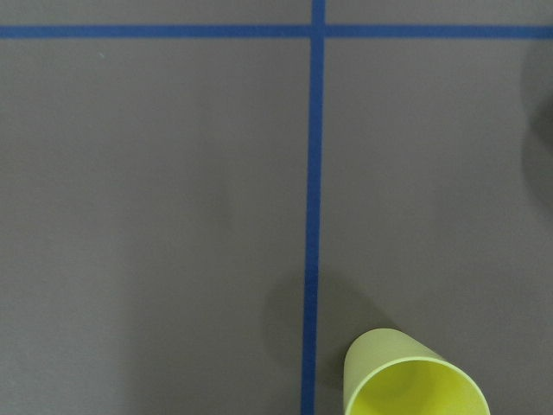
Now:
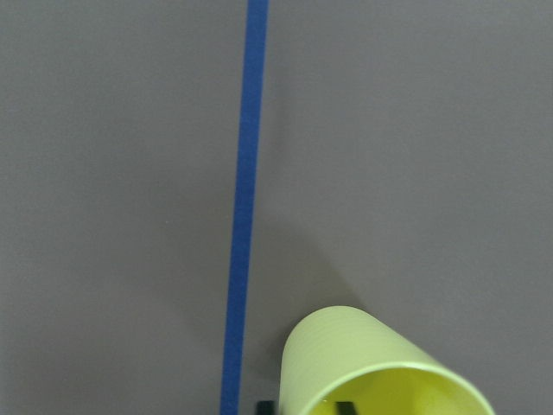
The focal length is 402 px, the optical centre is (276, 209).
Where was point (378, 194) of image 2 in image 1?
[405, 254]
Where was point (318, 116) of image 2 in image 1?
[359, 203]
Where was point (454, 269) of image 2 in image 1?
[464, 305]
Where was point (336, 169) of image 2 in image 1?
[374, 238]
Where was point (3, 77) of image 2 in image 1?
[145, 188]
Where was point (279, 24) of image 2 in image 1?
[329, 144]
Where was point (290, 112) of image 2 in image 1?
[340, 201]
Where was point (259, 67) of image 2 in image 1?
[317, 173]
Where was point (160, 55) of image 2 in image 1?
[250, 169]
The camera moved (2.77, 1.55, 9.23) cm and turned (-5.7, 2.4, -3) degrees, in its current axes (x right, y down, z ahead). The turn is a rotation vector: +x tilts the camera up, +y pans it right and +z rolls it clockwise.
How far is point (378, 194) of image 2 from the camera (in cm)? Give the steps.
Same point in image 1: (405, 254)
Lens distortion: small
With the camera's turn undone = (405, 254) rotated by (5.7, -2.4, 3) degrees = (384, 220)
Parallax in y = 220 - 194 = 26 px
Pixels from centre = 220 - 209 = 11 px
Depth = (focal length × move down - pixels from centre × move ahead) / parallax = (402 × 1.55 - 11 × 9.23) / 26 = (623.1 - 101.53) / 26 = 521.57 / 26 = 20.1 cm
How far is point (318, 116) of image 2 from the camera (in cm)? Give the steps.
Same point in image 1: (359, 203)
Lens distortion: small
With the camera's turn undone = (359, 203) rotated by (5.7, -2.4, 3) degrees = (343, 167)
Parallax in y = 167 - 116 = 51 px
Pixels from centre = 167 - 209 = -42 px
Depth = (focal length × move down - pixels from centre × move ahead) / parallax = (402 × 1.55 - (-42) × 9.23) / 51 = (623.1 - (-387.66)) / 51 = 1010.76 / 51 = 19.8 cm
